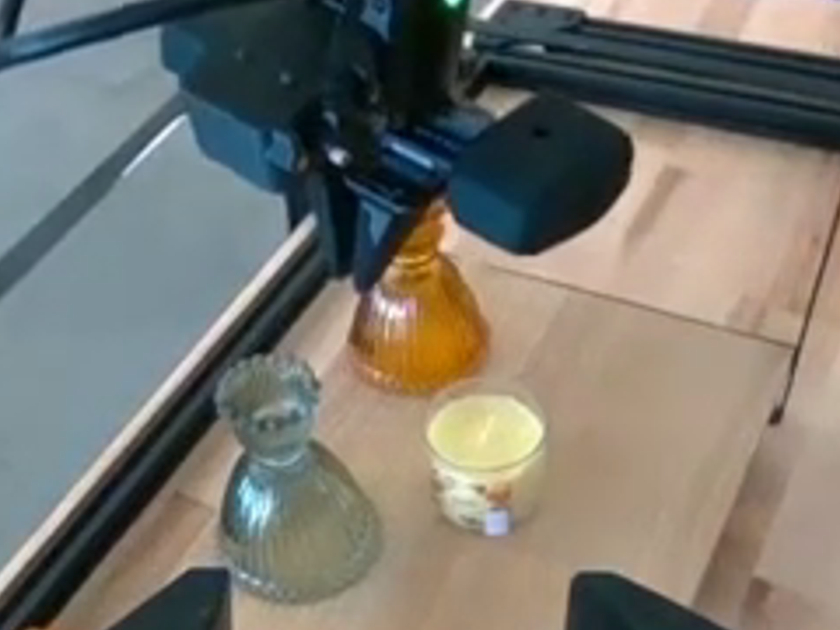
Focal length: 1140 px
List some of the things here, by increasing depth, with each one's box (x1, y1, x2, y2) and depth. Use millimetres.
1. clear glass vase: [217, 354, 382, 606], 454 mm
2. yellow candle jar: [427, 378, 546, 536], 462 mm

